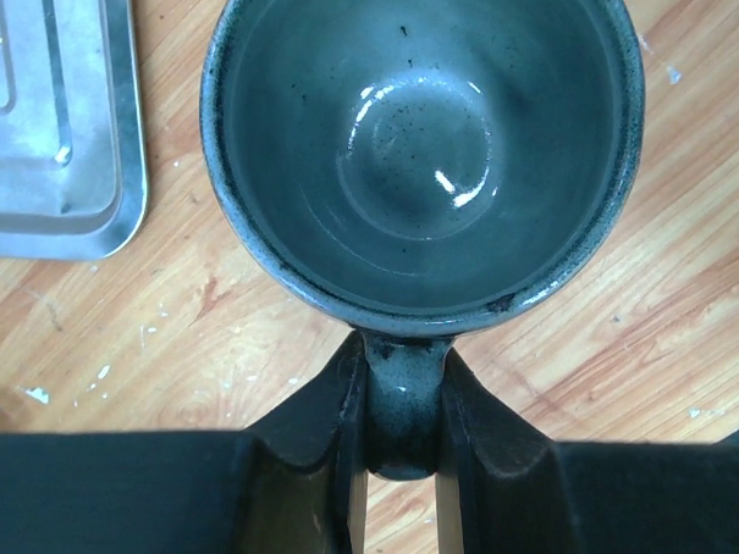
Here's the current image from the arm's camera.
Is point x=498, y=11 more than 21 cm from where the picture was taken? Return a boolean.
False
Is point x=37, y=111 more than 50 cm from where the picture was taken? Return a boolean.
False
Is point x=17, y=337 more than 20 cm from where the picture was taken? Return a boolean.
True
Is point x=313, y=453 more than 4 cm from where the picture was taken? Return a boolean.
True
